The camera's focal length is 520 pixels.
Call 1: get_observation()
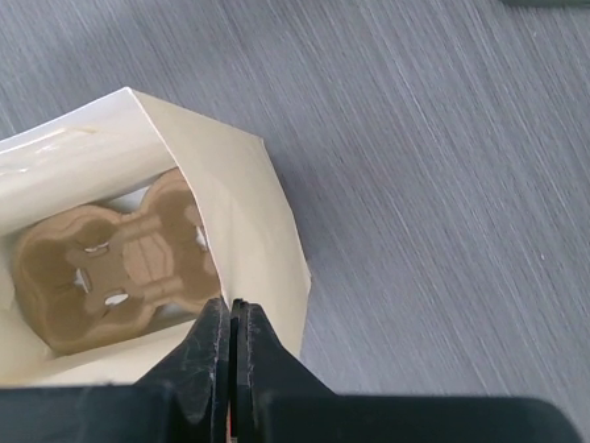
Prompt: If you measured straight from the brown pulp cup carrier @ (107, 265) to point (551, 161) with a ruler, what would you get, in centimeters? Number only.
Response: 35.2

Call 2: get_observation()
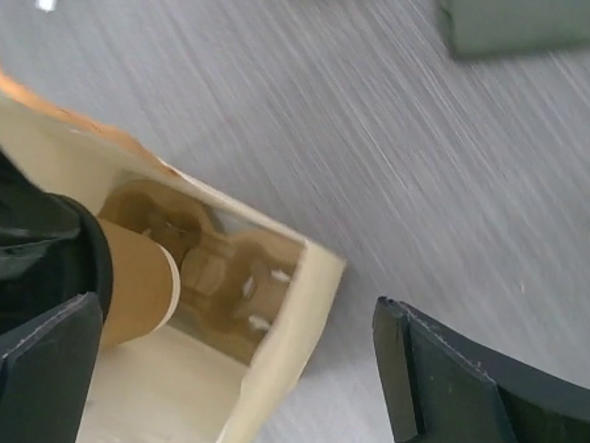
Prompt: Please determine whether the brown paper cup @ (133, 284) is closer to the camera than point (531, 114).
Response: yes

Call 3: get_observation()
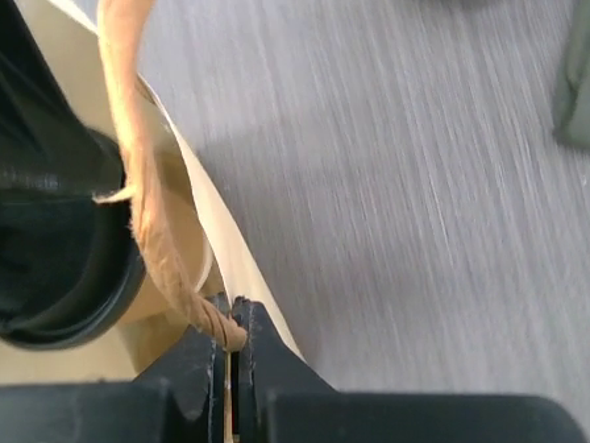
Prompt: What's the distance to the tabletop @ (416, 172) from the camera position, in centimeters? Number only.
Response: 40.6

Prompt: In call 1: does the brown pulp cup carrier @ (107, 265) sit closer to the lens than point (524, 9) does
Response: yes

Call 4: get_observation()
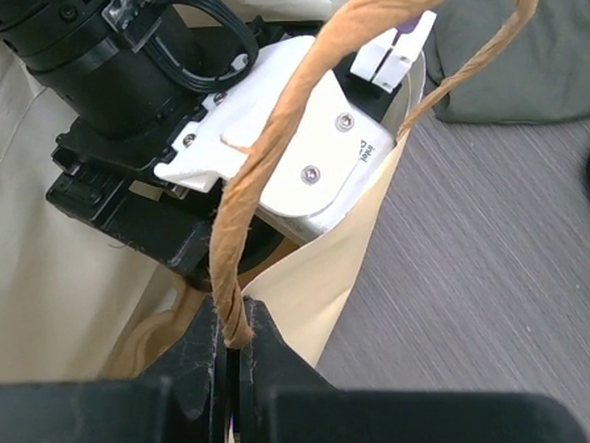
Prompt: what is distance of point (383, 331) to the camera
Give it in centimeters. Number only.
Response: 41.7

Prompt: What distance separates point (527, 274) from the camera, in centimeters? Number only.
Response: 45.7

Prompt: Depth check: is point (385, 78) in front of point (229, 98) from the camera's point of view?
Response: yes

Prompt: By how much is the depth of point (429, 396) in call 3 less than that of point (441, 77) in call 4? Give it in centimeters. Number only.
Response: 46.5

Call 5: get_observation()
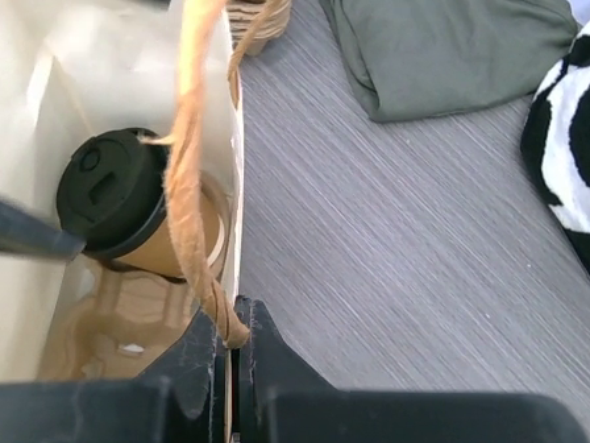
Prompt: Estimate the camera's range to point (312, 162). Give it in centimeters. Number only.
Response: 47.9

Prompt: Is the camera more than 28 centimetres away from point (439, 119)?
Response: yes

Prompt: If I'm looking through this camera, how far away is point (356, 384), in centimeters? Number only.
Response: 40.2

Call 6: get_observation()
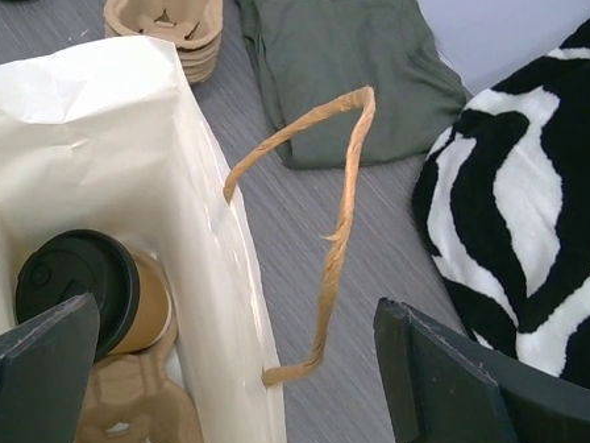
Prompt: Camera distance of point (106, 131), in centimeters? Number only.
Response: 25.9

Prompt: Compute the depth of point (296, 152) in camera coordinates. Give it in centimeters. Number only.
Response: 52.5

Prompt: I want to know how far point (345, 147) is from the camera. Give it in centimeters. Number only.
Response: 55.0

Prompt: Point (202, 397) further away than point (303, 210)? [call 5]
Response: no

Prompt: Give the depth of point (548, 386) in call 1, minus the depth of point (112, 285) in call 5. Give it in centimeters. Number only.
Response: 11.1

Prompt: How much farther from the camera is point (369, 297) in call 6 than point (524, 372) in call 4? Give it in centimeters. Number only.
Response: 8.9

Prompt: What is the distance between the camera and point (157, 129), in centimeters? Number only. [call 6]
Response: 27.5

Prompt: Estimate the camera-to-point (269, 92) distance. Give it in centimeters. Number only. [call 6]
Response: 55.5

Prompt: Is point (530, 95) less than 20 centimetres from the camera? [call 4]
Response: no

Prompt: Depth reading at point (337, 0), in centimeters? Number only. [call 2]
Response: 48.9

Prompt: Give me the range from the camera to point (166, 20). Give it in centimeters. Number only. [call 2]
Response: 50.9

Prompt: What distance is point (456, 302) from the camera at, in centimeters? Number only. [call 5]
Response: 44.3

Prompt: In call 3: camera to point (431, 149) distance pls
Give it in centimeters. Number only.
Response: 40.7

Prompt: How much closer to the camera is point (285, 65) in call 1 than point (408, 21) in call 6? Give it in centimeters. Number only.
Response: 22.9

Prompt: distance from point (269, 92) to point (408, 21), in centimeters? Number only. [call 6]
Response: 21.6

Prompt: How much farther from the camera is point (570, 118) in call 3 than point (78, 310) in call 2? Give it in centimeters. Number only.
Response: 24.9

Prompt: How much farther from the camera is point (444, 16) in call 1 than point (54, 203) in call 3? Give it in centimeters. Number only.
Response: 25.0

